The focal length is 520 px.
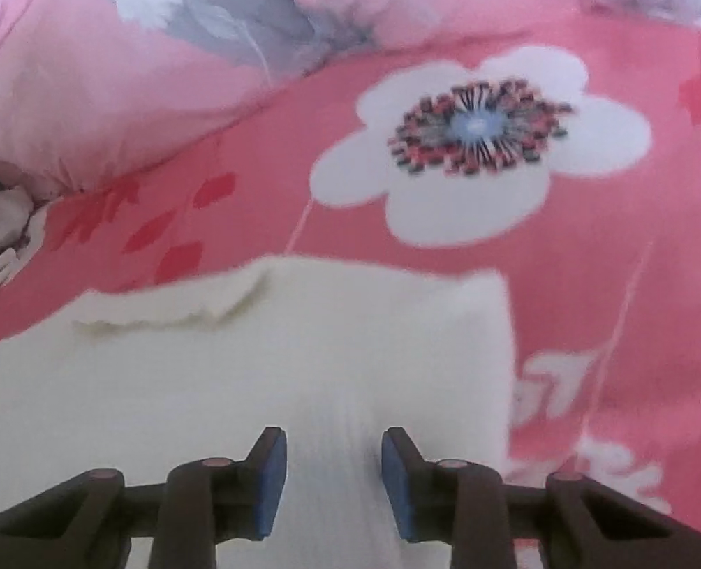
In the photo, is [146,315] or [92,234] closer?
[146,315]

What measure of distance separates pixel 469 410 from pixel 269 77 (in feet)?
1.44

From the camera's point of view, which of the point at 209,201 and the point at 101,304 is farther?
the point at 209,201

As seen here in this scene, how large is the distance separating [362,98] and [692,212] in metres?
0.31

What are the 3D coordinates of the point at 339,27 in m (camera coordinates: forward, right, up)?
(0.477, -0.009, 0.258)

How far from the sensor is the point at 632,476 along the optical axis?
153mm

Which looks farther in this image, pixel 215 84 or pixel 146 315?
pixel 215 84

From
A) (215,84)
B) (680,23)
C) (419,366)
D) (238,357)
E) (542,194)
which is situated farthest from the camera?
(215,84)

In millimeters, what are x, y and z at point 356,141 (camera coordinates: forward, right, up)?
(406, 5, 115)

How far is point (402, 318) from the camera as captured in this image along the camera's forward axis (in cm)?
20.3

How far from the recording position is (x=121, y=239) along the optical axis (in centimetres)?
45.8

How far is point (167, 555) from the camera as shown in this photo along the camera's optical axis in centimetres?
6.0

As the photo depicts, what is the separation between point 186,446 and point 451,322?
0.394ft

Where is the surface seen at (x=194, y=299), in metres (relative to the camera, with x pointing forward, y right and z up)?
(0.295, -0.091, -0.008)

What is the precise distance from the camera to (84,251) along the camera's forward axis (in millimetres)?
480

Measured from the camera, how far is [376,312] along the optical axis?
211mm

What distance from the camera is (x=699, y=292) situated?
0.642ft

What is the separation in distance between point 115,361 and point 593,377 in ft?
0.84

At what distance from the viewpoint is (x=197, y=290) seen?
0.30m

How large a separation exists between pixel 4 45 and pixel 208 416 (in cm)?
55.0

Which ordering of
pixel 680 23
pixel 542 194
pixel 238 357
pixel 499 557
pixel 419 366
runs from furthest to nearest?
pixel 680 23 > pixel 542 194 > pixel 238 357 > pixel 419 366 > pixel 499 557

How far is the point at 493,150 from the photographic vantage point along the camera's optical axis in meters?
0.33

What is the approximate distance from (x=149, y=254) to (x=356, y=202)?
0.614ft
